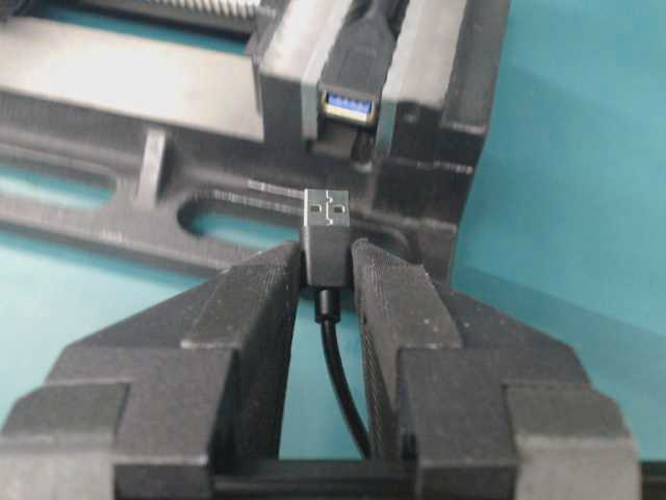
What's the distance from my viewpoint to the spot at pixel (423, 203), in millimeters? Tell me briefly.
Somewhere near 209 millimetres.
What's farther from the viewpoint: the spot at pixel (613, 17) or the spot at pixel (20, 321)? Tell me briefly.
The spot at pixel (613, 17), it's more distant.
Depth of the spot at pixel (560, 32) from the viewer, in millimeters? Tell me briefly.
It's 298 millimetres away.
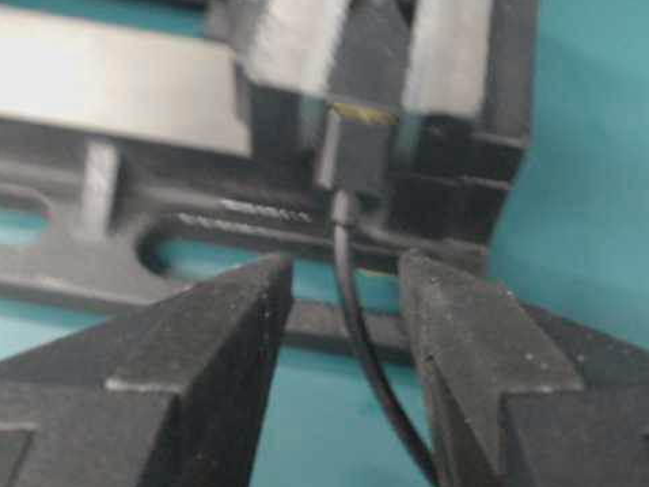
What's the distance from my viewpoint to the spot at pixel (212, 221), in millimeters? Tell me briefly.
Somewhere near 225 millimetres.
What's farther from the viewpoint: the spot at pixel (45, 296) or the spot at pixel (0, 429)? Tell me briefly.
The spot at pixel (45, 296), it's more distant.
Depth of the spot at pixel (217, 128) from the viewer, in millimeters? Tell me briefly.
It's 221 millimetres away.
